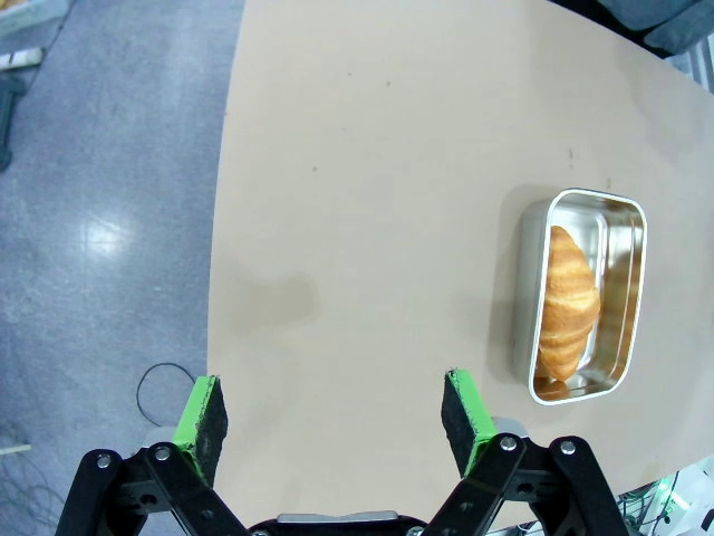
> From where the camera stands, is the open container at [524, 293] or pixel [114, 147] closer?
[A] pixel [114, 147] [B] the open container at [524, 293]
B
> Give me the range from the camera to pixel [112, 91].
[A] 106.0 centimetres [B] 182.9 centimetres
A
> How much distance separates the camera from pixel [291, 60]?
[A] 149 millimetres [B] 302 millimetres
B
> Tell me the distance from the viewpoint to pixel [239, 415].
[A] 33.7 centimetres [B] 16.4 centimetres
A
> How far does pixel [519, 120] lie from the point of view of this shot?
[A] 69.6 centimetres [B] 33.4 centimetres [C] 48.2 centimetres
B
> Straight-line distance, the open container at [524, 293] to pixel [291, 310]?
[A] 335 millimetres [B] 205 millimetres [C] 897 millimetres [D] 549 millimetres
B
